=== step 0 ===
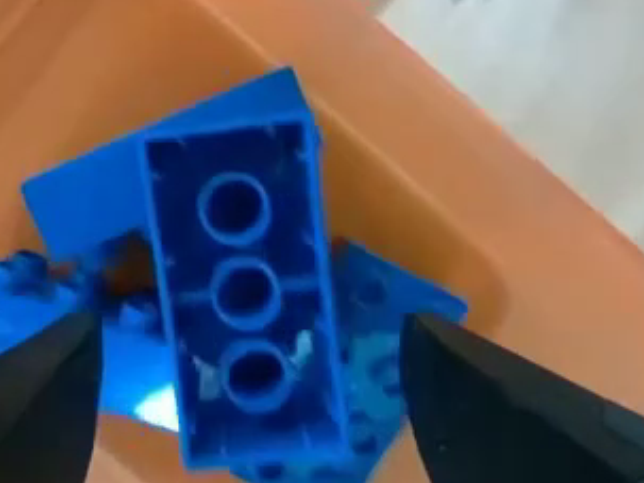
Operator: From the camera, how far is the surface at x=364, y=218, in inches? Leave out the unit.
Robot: 7.2
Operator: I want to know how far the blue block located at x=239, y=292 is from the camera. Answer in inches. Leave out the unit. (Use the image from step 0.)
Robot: 5.1
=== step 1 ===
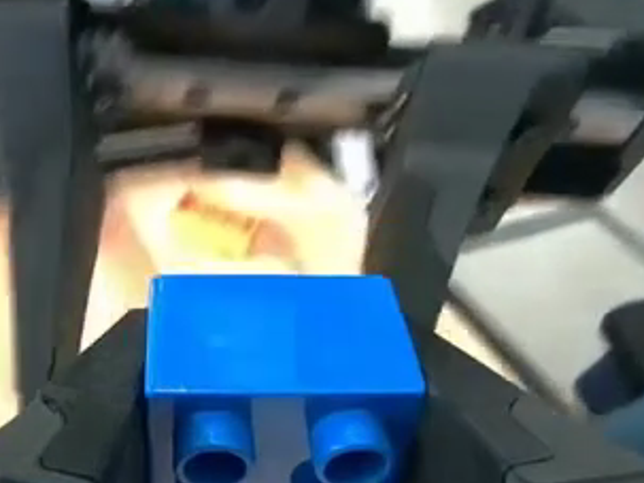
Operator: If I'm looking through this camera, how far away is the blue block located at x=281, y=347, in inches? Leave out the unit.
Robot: 3.4
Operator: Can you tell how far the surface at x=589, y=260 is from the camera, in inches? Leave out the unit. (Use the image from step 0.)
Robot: 7.3
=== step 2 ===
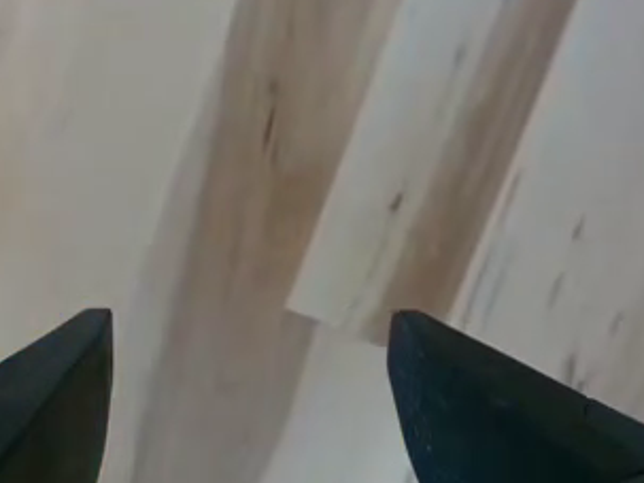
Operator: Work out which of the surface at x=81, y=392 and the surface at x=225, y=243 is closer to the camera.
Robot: surface at x=81, y=392
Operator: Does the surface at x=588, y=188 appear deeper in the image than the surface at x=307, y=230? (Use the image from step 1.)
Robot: No.
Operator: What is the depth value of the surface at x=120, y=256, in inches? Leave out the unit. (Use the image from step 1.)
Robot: 19.2
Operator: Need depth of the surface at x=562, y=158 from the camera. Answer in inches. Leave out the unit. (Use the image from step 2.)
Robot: 8.0
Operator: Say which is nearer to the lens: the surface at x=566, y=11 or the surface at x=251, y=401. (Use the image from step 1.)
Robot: surface at x=251, y=401
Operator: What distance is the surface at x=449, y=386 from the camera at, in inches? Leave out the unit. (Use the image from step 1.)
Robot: 3.3
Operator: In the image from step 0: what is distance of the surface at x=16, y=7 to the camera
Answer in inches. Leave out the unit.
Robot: 6.4
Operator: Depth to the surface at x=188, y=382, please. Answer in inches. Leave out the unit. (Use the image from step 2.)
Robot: 8.1
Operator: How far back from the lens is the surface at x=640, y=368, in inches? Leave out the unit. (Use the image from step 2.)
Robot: 8.2
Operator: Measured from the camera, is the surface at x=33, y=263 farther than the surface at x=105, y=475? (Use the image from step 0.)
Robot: No.
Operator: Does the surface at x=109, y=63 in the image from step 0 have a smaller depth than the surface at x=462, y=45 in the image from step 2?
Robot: Yes.
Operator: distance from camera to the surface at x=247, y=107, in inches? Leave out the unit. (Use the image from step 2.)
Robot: 7.8
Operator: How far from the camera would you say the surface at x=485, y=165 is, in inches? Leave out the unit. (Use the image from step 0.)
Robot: 6.6
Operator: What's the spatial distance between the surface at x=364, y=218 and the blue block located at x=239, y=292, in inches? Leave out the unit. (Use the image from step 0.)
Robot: 2.5
